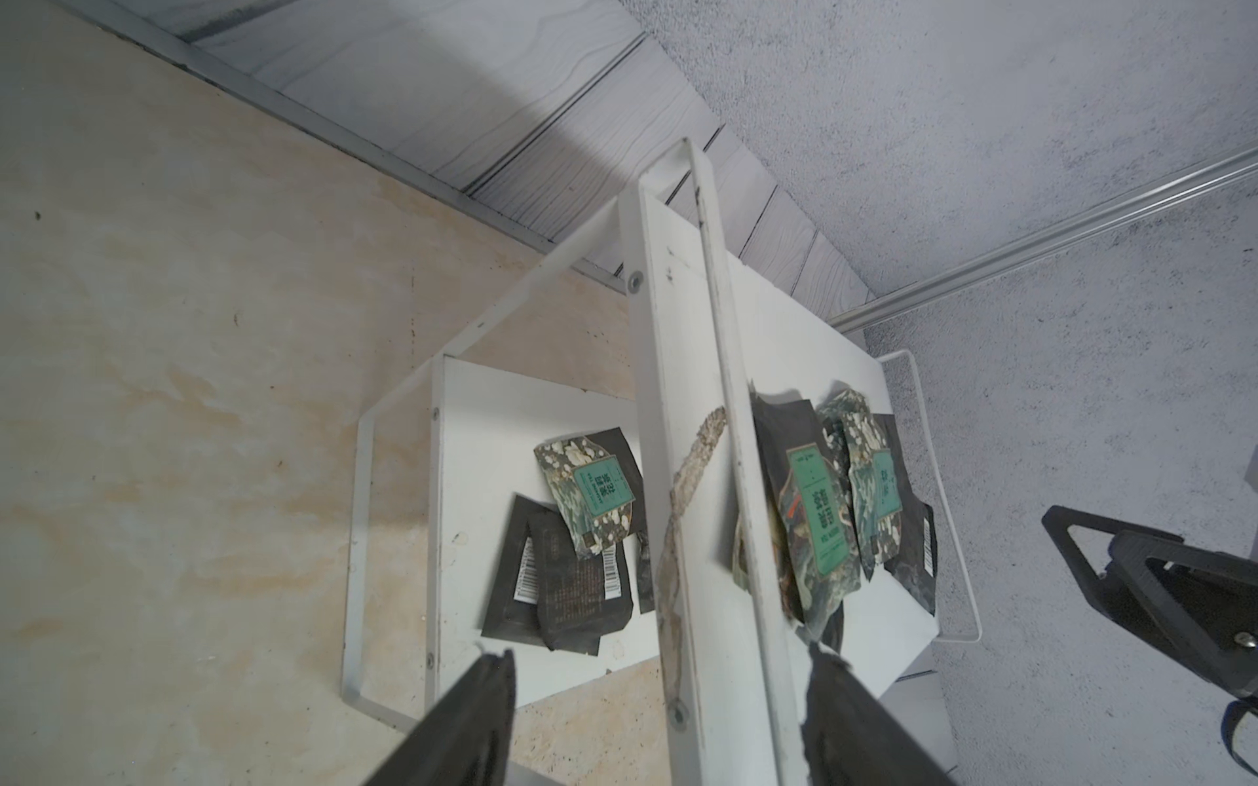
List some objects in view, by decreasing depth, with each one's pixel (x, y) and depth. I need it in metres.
black packet: [613, 441], 0.352 m
green patterned packet: [593, 494], 0.314 m
black packet: [579, 599], 0.289 m
black packet: [914, 566], 0.284 m
black packet: [511, 614], 0.260 m
green patterned packet: [858, 442], 0.238 m
green patterned packet: [797, 460], 0.182 m
white metal shelf: [707, 330], 0.167 m

